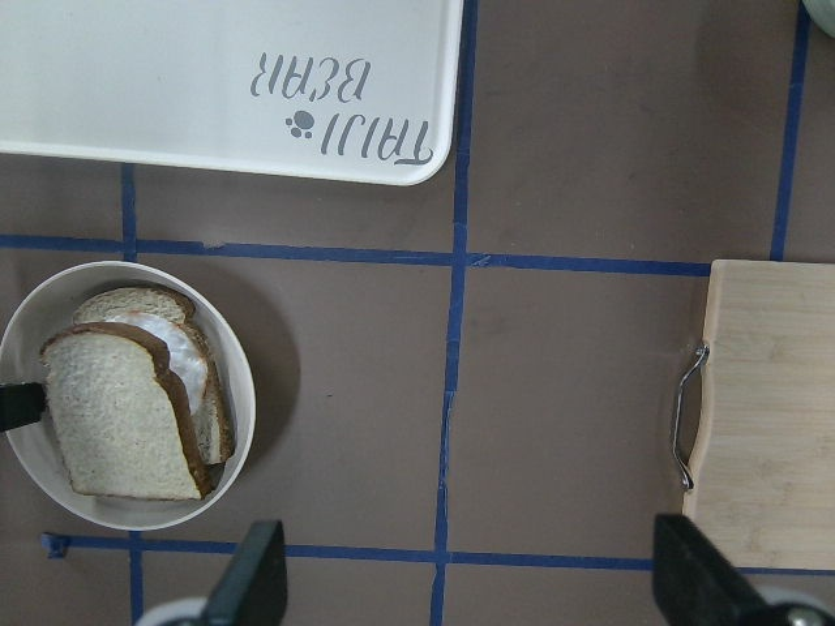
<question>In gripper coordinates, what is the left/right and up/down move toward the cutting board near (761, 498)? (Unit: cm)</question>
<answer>Right by 24.8 centimeters; down by 11.7 centimeters.</answer>
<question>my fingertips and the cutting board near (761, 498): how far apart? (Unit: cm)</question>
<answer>40.0 centimeters.</answer>
